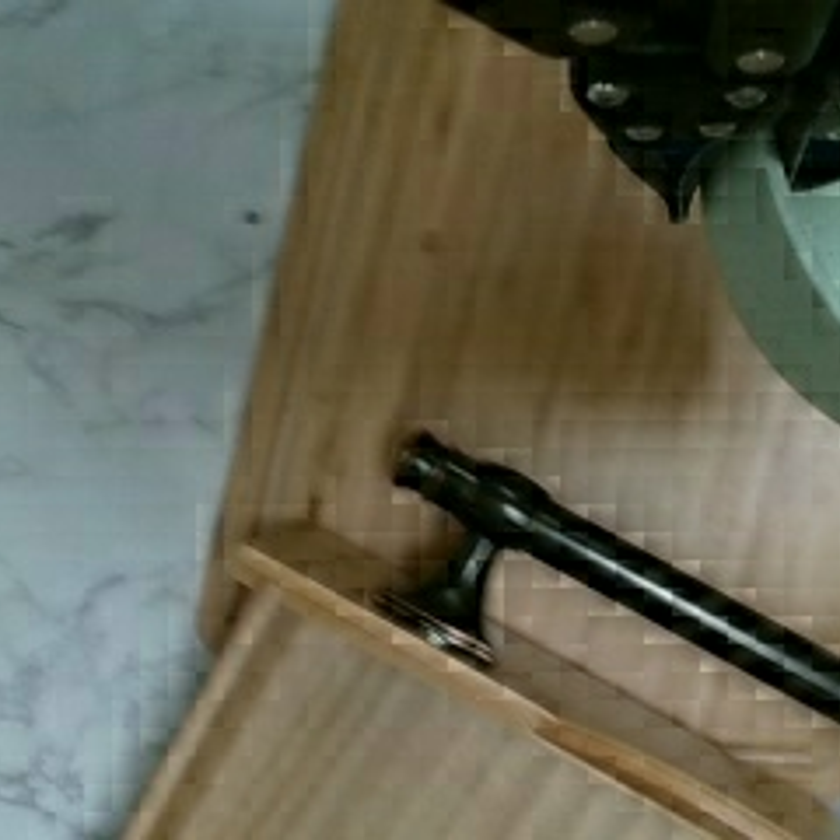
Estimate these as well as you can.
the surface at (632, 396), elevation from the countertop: 1.6 cm
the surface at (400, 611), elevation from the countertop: 10.9 cm
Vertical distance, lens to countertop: 48.2 cm
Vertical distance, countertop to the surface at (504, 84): 1.9 cm
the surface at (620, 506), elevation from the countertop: 1.5 cm
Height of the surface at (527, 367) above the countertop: 1.6 cm
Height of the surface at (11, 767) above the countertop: 0.0 cm
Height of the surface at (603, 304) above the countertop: 1.7 cm
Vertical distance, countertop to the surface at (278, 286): 1.8 cm
